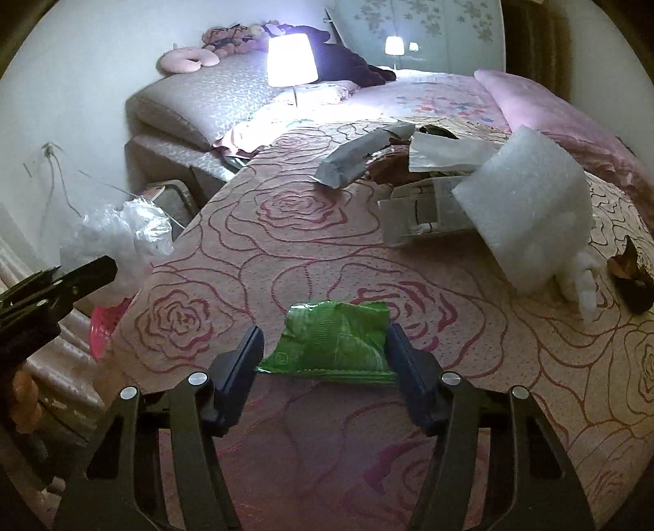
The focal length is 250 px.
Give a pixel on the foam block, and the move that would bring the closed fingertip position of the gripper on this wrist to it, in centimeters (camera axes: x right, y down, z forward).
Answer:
(527, 213), offset (8.2, -6.0, -5.2)

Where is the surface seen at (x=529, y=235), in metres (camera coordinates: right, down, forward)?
(0.086, -0.014, 0.079)

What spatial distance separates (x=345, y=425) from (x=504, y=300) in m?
0.116

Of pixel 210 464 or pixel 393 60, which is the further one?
pixel 393 60

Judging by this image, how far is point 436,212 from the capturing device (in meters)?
0.137

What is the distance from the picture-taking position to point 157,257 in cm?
12.9

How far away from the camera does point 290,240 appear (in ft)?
0.607

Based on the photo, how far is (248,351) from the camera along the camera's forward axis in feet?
0.305

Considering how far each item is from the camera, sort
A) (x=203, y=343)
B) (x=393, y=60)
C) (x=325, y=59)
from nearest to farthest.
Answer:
(x=203, y=343) < (x=325, y=59) < (x=393, y=60)

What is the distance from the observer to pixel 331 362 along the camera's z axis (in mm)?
100

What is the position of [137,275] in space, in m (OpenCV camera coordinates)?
(-0.127, 0.004, 0.137)

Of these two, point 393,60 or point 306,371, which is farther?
point 393,60

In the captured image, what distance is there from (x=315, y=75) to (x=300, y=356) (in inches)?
33.75

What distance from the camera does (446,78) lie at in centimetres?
129.1

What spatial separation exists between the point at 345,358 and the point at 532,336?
0.113m

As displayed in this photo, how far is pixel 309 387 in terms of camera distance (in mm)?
117

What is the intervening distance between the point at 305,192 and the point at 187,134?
0.918 meters

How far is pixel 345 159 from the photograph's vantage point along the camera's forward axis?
8.46 inches

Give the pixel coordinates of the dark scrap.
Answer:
(632,282)
